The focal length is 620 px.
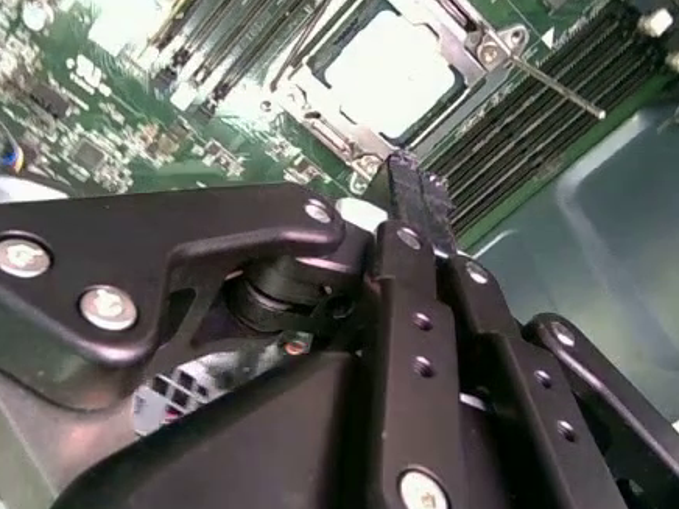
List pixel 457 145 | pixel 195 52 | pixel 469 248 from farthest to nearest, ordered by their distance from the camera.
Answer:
pixel 469 248 > pixel 457 145 > pixel 195 52

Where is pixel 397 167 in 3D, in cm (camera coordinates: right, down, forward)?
(1.5, -2.3, 15.9)

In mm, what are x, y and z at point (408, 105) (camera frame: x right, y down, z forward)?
(29, -63, 258)

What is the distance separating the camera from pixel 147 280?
0.079 meters

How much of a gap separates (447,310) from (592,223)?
175 mm

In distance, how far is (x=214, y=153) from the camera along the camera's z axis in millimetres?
281

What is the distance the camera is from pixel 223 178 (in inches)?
11.34

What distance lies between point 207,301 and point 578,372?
0.064 metres

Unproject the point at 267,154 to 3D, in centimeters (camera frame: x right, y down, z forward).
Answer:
(-3.3, -4.5, 28.1)

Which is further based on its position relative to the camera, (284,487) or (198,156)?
(198,156)

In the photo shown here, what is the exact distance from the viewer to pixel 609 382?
0.106 meters

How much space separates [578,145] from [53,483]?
0.260m

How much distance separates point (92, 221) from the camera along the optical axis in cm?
8.4

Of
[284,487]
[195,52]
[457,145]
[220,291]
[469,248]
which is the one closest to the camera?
[284,487]

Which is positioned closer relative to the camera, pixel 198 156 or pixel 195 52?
pixel 195 52

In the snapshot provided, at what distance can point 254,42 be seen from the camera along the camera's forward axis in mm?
249

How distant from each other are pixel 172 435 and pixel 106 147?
0.241 metres

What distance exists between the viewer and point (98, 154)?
0.282 m

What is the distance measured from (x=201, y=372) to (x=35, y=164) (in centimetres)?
15.1

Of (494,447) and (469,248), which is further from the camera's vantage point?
(469,248)

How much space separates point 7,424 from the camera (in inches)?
2.67

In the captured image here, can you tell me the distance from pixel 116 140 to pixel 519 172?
0.601 feet

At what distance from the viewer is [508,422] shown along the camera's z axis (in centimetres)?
8.6
